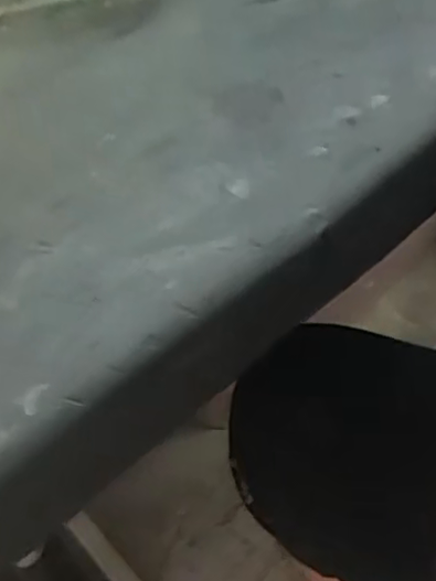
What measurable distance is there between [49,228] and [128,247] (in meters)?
0.039

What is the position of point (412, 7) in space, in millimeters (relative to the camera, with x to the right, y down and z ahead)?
(104, -152, 389)

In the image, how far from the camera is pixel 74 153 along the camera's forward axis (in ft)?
1.138

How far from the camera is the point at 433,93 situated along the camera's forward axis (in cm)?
34.9

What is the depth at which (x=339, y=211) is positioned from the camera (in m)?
0.319

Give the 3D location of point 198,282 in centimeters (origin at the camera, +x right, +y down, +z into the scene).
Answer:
(-0.8, -0.3, 29.5)

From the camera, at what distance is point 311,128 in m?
0.341

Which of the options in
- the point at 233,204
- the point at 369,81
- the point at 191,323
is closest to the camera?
the point at 191,323

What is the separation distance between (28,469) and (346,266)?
0.594ft

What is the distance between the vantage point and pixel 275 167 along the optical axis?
0.330 m

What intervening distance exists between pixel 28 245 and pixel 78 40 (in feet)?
0.480

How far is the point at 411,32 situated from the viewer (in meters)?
0.374

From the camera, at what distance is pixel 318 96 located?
357 millimetres

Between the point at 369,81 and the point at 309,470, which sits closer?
the point at 369,81

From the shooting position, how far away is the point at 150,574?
3.038 ft

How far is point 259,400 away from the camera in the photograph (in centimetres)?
55.7

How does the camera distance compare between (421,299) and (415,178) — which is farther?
(421,299)

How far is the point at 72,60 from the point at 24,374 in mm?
192

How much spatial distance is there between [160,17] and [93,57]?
44mm

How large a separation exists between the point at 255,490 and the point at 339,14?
1.153 feet

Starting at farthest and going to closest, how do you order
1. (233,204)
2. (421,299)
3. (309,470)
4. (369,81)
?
(421,299) → (309,470) → (369,81) → (233,204)

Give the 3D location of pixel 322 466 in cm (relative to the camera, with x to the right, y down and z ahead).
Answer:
(8.4, 14.2, 55.4)

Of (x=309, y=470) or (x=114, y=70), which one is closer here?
(x=114, y=70)
